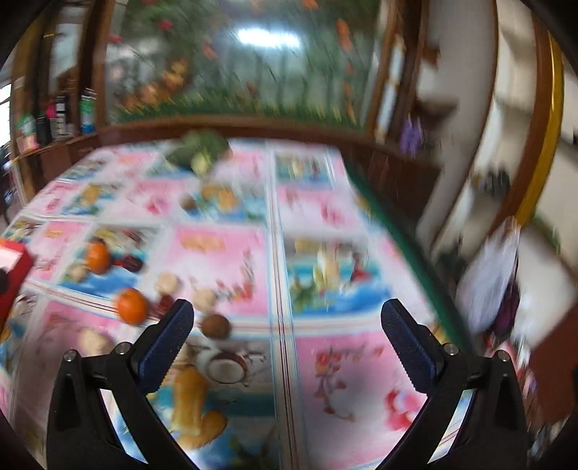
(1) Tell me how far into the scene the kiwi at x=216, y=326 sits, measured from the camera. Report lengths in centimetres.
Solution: 15 centimetres
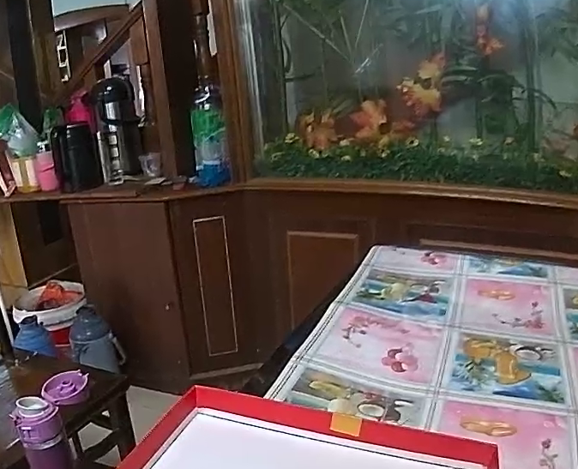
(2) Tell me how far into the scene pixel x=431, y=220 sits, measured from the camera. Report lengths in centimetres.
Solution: 142 centimetres
